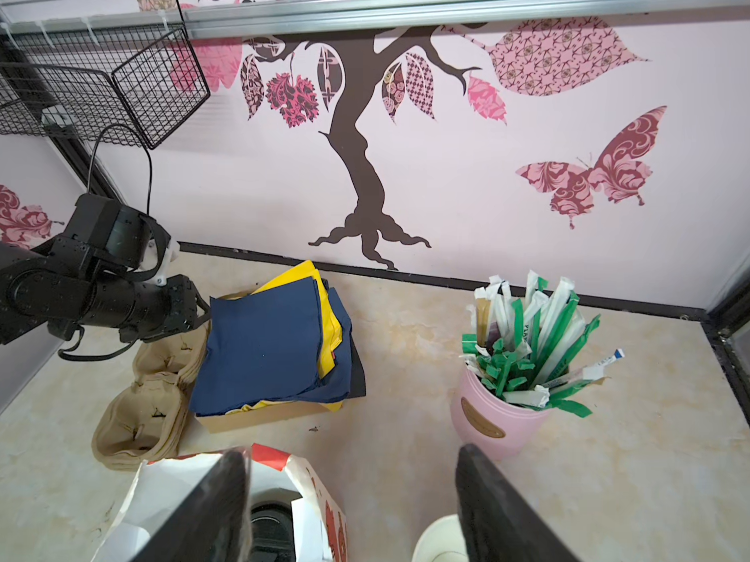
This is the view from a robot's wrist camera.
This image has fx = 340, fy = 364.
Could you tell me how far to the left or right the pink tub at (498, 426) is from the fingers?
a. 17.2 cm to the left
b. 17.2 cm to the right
b
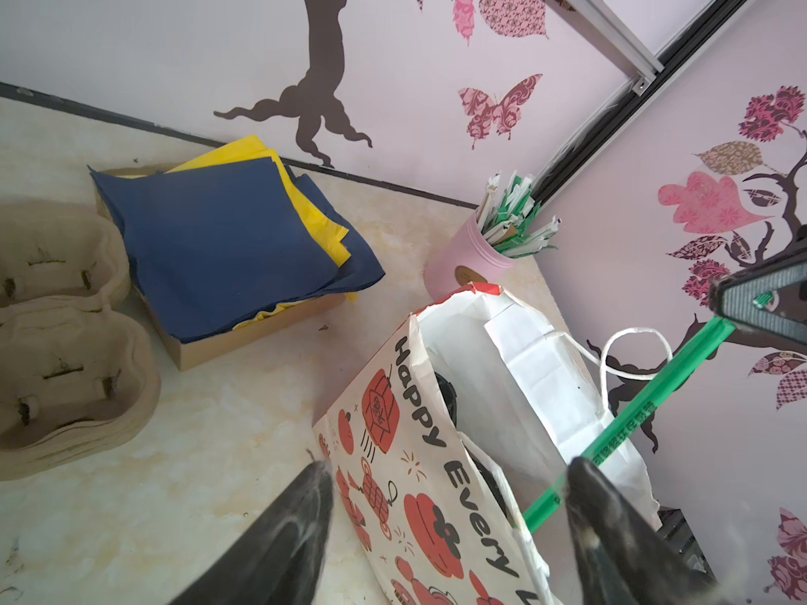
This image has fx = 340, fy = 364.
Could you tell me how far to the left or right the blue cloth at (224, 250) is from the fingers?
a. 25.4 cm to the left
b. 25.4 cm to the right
a
